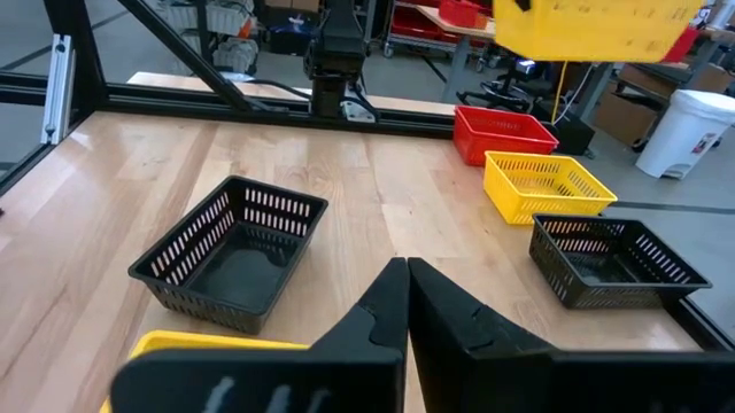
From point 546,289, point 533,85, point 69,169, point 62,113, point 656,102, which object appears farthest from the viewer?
point 533,85

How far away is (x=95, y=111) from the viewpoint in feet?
1.828

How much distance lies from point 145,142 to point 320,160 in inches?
9.58

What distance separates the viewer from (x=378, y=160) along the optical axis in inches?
22.71

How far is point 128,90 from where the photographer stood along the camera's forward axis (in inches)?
23.38

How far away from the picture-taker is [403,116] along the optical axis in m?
0.686

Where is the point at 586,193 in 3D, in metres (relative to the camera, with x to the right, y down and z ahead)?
(0.306, -0.021, 0.523)

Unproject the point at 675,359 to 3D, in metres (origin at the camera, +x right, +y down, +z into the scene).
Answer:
(0.029, 0.014, 0.034)

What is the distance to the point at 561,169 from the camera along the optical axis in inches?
22.27

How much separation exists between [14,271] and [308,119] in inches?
16.41

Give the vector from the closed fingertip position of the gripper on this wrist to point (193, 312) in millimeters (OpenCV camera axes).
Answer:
(-152, 65, 186)

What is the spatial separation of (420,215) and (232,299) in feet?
0.821

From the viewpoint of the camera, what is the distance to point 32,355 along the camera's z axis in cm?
26.4

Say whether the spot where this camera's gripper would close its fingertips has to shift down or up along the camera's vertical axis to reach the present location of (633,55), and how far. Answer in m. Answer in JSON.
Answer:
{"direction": "up", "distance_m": 0.152}

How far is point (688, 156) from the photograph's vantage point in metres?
2.684

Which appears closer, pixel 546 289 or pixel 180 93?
pixel 546 289

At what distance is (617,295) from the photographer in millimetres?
363

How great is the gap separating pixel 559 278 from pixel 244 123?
0.504m

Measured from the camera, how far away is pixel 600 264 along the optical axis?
1.481ft

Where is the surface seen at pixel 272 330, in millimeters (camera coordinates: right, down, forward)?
(-82, 103, 311)

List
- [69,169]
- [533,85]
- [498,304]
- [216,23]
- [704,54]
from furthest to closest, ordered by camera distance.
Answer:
1. [533,85]
2. [704,54]
3. [216,23]
4. [69,169]
5. [498,304]

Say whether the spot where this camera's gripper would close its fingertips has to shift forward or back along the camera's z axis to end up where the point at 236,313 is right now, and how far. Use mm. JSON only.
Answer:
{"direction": "forward", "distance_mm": 164}

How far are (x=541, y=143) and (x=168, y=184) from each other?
0.546 meters

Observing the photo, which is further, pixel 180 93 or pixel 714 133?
pixel 714 133

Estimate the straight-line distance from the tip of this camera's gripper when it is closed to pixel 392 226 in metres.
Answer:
0.342

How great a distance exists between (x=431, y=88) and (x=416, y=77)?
33.2 cm

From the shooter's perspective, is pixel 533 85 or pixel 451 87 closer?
pixel 451 87
